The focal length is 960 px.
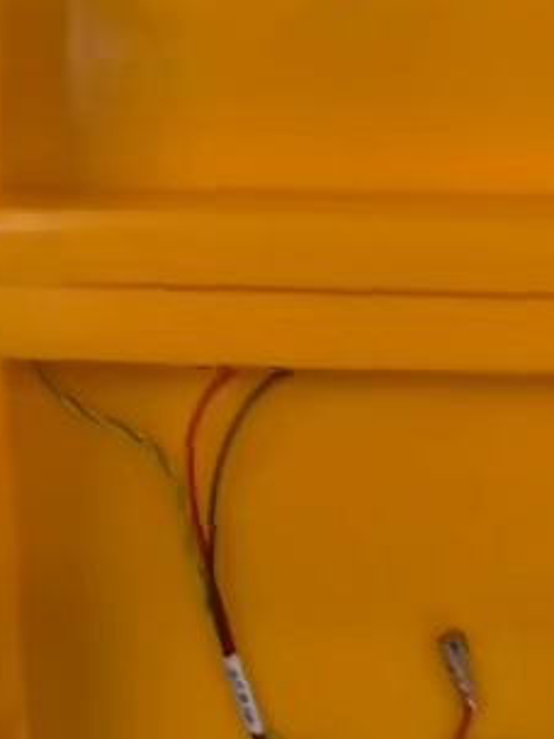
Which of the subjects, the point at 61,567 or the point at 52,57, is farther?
the point at 61,567

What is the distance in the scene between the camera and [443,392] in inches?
9.90

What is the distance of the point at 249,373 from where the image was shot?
0.842ft

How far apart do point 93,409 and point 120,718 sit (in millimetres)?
90

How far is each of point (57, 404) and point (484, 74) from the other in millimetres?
142

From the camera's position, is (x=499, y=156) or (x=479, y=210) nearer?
(x=479, y=210)

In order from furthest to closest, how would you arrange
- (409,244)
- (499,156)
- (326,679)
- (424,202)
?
(326,679)
(499,156)
(424,202)
(409,244)

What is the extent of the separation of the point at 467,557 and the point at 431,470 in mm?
26

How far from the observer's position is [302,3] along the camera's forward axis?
0.789ft

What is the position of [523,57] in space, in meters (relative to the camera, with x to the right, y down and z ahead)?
(0.061, -0.078, 0.236)

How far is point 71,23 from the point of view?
249 mm

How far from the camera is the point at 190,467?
0.263 metres

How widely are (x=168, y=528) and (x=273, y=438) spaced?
3.9 cm

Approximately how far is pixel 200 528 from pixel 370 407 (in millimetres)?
58

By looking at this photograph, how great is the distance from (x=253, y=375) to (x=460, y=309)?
3.29 inches

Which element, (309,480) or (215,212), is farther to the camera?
(309,480)

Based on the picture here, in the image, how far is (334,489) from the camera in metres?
0.259

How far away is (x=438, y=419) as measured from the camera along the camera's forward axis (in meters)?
0.253

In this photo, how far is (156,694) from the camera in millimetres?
274

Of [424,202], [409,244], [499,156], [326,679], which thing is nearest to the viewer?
[409,244]

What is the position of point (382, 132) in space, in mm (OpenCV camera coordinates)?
(27, -60, 243)

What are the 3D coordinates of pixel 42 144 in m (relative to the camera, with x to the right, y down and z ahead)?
(-0.062, -0.059, 0.255)

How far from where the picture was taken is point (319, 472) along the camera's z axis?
0.258 metres
